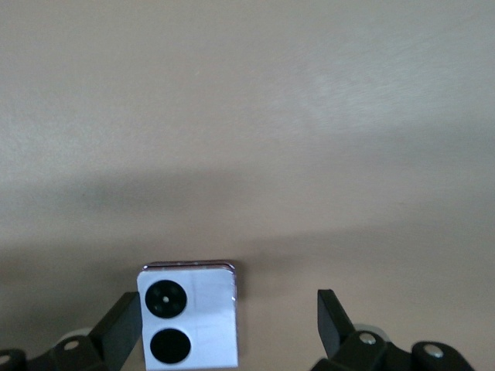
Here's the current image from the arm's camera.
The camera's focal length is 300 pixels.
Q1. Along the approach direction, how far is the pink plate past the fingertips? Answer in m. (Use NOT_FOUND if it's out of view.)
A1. NOT_FOUND

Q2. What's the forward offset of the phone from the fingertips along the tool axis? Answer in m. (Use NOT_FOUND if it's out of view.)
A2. 0.060

